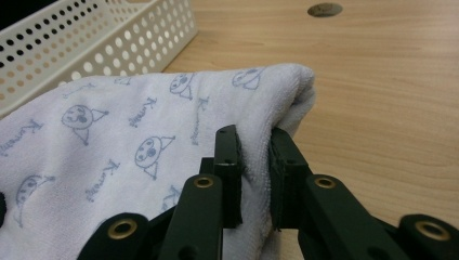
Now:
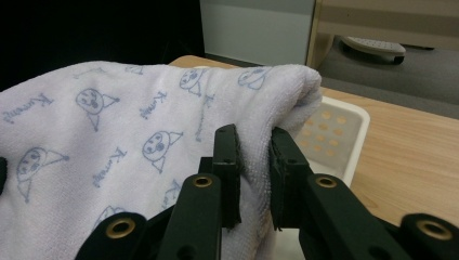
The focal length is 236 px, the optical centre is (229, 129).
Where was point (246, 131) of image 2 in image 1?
moved
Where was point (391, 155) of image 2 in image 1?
[239, 17]
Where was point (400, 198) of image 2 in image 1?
[233, 35]
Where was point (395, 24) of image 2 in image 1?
out of view
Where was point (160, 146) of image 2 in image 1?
moved
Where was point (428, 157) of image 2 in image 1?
[263, 12]
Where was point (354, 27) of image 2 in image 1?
out of view
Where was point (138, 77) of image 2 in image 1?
moved
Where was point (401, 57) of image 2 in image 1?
out of view
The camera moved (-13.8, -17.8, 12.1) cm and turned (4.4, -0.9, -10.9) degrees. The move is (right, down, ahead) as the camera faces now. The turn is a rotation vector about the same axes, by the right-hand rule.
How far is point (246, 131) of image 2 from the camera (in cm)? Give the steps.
Same point in image 1: it moved, so can't triangulate
Depth by eye ≈ 9.7 cm
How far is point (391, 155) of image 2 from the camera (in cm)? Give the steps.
Same point in image 1: (239, 17)
Lens distortion: small
With the camera's turn undone = (239, 17) rotated by (-4.4, 0.9, 10.9) degrees = (261, 42)
Shift in x = 261 − 391 = -130 px
Pixels from centre = 261 − 229 = 32 px
Depth = (focal length × move right − pixels from centre × move ahead) / shift = (236 × (-13.8) − 32 × 12.1) / (-130) = (-3256.8 − 387.2) / (-130) = -3644 / (-130) = 28.0 cm
